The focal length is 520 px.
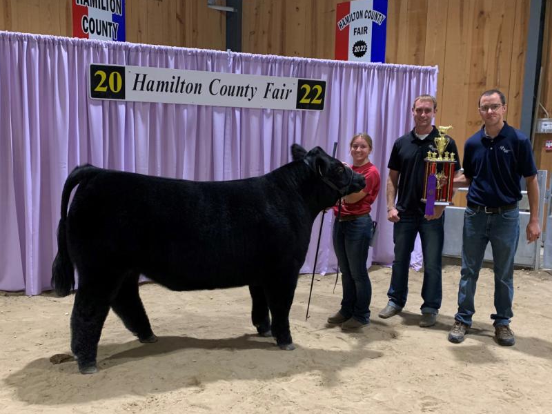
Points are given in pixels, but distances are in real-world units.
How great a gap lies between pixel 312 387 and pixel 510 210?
1729 mm

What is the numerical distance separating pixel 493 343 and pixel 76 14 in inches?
240

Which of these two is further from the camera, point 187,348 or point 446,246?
point 446,246

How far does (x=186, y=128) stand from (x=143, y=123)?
1.35ft

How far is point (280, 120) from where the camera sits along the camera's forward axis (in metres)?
5.35

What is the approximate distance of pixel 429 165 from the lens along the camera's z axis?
11.4 feet

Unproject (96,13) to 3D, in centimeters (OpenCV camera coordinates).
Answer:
(-236, -254, 684)

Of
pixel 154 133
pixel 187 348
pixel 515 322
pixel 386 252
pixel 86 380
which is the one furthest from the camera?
pixel 386 252

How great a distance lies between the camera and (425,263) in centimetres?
390

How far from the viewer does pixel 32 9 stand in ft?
20.3

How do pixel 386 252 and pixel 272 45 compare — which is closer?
pixel 386 252

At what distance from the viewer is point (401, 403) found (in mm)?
2658

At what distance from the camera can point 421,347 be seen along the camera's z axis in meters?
3.46

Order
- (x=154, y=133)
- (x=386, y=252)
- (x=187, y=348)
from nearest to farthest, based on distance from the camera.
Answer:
(x=187, y=348) → (x=154, y=133) → (x=386, y=252)

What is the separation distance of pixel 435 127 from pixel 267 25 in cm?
536

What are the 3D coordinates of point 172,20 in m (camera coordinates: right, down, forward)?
(-1.56, -2.79, 7.81)

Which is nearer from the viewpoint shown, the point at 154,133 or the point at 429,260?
the point at 429,260

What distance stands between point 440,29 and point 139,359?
5872mm

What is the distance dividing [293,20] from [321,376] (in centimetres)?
655

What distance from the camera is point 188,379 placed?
283 cm

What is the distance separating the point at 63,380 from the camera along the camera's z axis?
2784 mm

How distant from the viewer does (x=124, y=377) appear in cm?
283

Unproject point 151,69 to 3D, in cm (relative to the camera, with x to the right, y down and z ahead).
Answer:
(-112, -124, 468)
